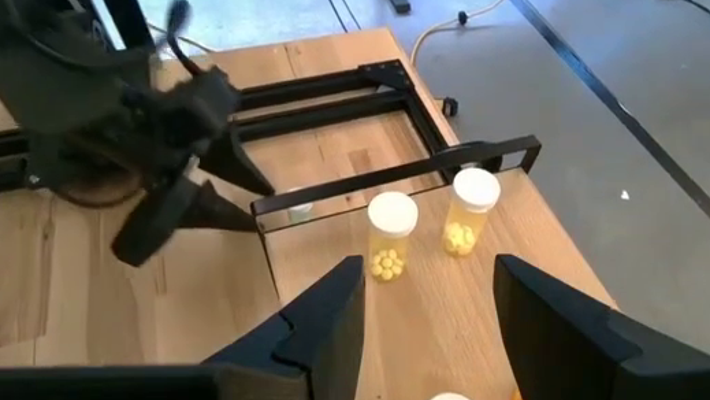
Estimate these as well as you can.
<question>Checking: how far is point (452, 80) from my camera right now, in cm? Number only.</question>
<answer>189.3</answer>
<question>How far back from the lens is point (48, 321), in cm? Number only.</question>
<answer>41.3</answer>
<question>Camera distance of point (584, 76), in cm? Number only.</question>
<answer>192.8</answer>
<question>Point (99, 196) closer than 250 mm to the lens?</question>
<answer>No.</answer>
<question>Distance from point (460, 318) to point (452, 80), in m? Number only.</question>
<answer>1.775</answer>
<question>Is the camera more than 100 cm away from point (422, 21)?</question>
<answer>Yes.</answer>
